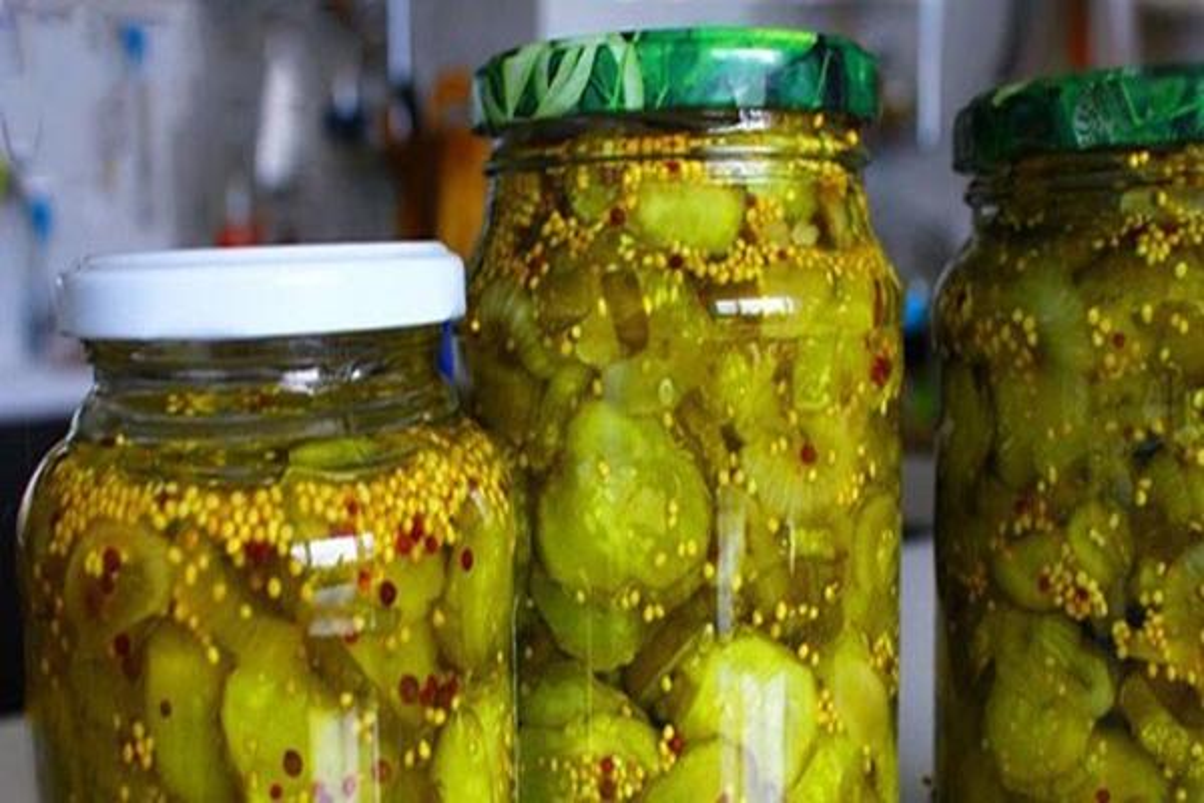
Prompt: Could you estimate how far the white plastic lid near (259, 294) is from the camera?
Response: ~0.383 meters

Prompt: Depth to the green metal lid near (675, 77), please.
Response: ~0.430 meters

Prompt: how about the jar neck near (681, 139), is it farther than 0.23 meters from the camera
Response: yes

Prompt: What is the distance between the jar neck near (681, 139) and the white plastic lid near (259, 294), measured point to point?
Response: ~0.091 meters

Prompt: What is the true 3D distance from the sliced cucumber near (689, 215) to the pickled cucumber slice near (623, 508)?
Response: ~0.052 meters

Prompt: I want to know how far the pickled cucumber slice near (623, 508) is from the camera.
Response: ~0.436 meters

